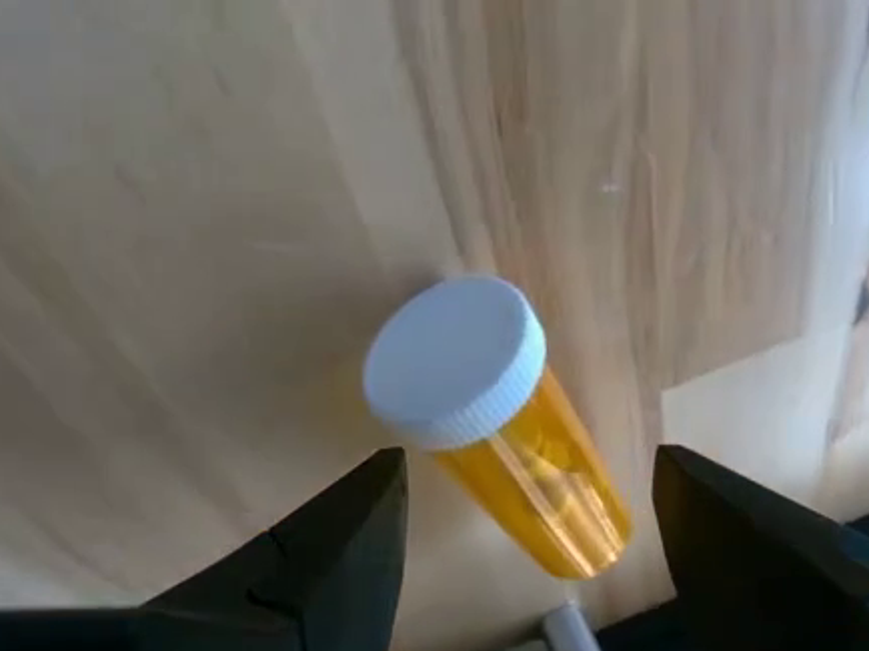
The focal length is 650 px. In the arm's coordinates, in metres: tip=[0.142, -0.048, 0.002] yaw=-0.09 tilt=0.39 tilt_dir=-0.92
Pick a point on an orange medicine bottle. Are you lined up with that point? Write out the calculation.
Orange medicine bottle: pixel (463, 393)
Spot straight below the gripper: (543, 471)
Gap right in the image ≈ -0.014 m
Gap up in the image ≈ 0.025 m
Image right, in the arm's axes = (cos(yaw), sin(yaw)) = (cos(-0.09), sin(-0.09)) = (0.996, -0.090)
Image up, in the arm's axes = (-sin(yaw), cos(yaw)) = (0.090, 0.996)
Move = gap right * image right + gap up * image up = -0.014 * (0.996, -0.090) + 0.025 * (0.090, 0.996) = (-0.012, 0.026) m
Target = tip + move = (0.142, -0.048) + (-0.012, 0.026) = (0.130, -0.022) m
Distance to move = sqrt((-0.012)^2 + 0.026^2) = 0.029 m
Lined up (within 0.02 m)? 0.029 >= 0.02, so no
